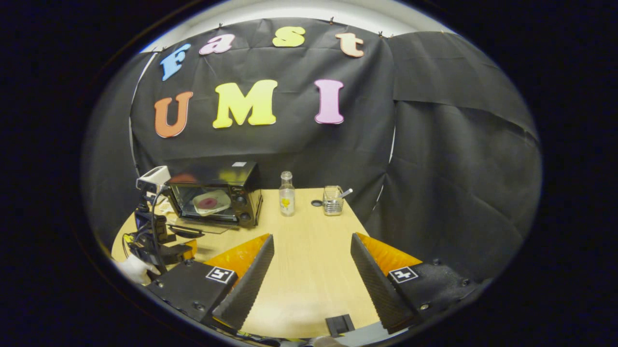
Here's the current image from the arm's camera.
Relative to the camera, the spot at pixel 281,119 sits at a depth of 73.1 centimetres.
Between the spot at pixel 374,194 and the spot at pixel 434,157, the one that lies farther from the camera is the spot at pixel 374,194.
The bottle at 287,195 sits 55.8 centimetres from the camera.
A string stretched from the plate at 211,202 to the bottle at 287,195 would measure 29.8 centimetres.
